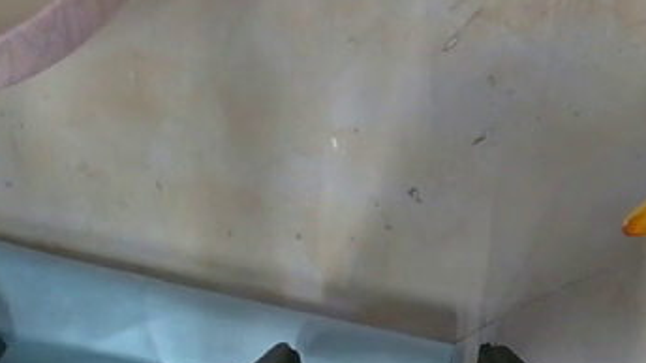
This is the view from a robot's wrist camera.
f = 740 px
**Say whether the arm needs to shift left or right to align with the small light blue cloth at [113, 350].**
left

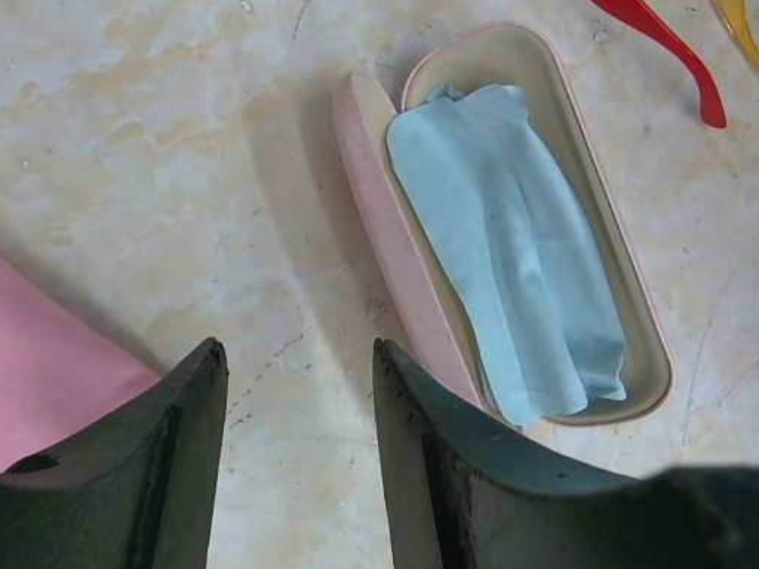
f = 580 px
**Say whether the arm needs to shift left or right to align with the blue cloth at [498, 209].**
right

